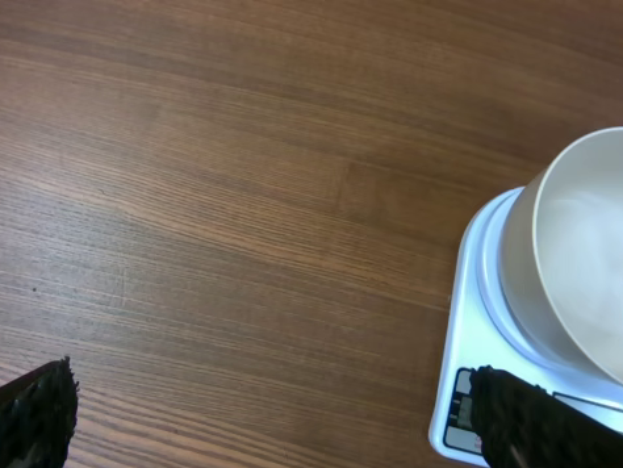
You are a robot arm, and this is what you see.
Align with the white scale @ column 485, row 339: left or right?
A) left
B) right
B
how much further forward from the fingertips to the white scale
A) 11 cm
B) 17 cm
B
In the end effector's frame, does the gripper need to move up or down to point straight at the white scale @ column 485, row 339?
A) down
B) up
A
